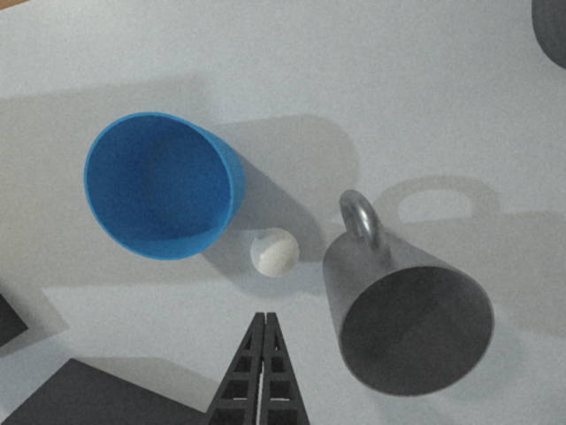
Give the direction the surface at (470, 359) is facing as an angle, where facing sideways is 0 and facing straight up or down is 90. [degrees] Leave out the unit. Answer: 2
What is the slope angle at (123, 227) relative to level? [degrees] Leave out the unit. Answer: 89
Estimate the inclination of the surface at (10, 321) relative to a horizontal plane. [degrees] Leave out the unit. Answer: 90
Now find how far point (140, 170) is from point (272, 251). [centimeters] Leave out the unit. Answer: 10.6
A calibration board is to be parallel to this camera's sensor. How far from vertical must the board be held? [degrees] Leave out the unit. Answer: 77
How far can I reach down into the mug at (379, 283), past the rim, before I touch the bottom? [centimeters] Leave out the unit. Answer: 7.0
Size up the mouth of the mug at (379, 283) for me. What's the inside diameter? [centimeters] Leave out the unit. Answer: 7.0
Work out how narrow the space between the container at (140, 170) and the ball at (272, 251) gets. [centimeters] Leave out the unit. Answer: 2.0
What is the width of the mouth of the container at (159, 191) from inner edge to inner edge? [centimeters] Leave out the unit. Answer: 7.3
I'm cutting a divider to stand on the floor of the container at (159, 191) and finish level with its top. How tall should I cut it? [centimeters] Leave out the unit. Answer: 4.4
